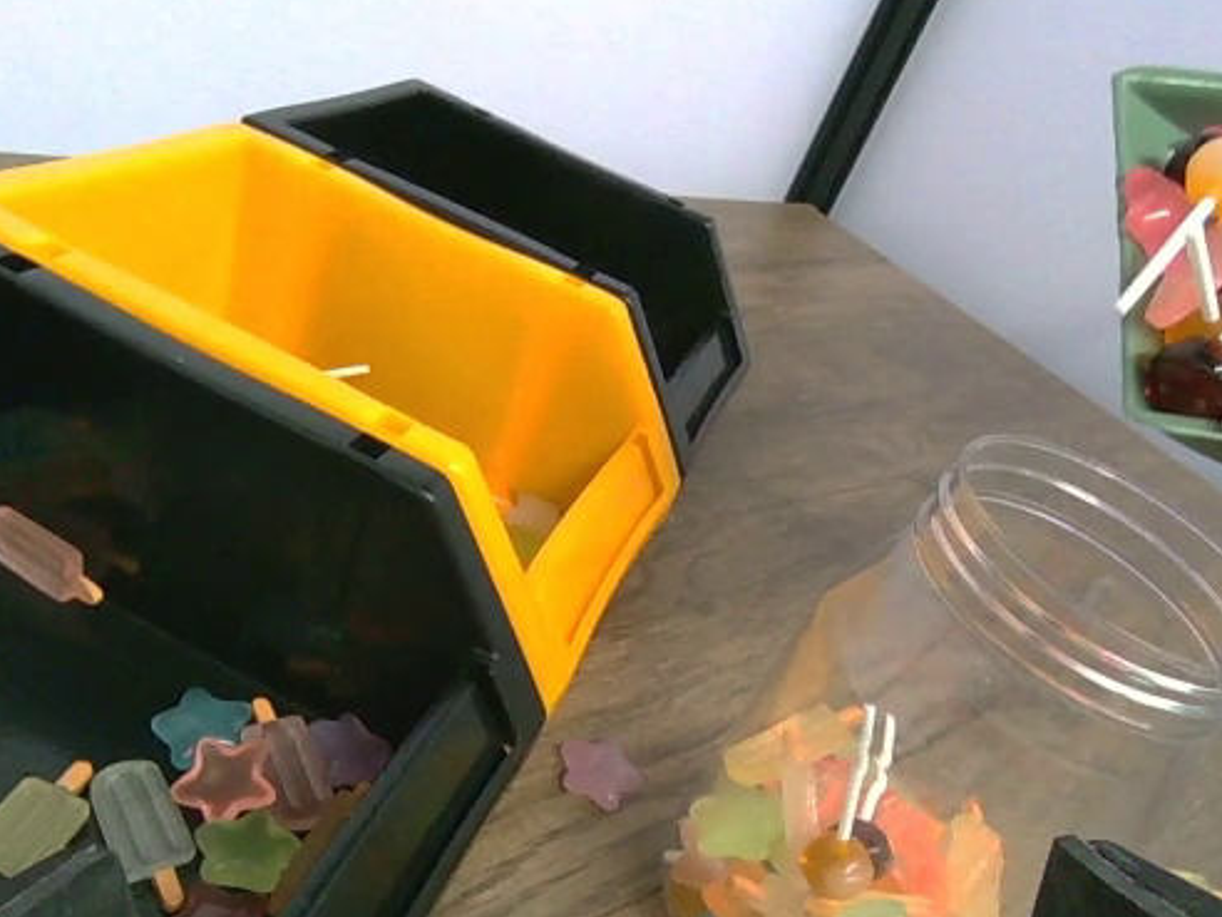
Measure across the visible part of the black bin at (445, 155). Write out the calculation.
Real size ~ 18.4 cm
Edge pixels: (375, 88), (738, 378)
Size in pixels = sqrt((738 - 375)**2 + (378 - 88)**2) = 465 px
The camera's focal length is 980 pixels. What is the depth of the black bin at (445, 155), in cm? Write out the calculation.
Distance = focal length * real size / size in pixels = 980 * 18.4 / 465 = 38.8 cm
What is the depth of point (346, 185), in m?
0.301
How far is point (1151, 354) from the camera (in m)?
0.174
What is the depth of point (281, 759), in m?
0.218
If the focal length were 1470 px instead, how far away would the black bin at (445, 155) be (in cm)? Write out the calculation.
Distance = focal length * real size / size in pixels = 1470 * 18.4 / 465 = 58.2 cm
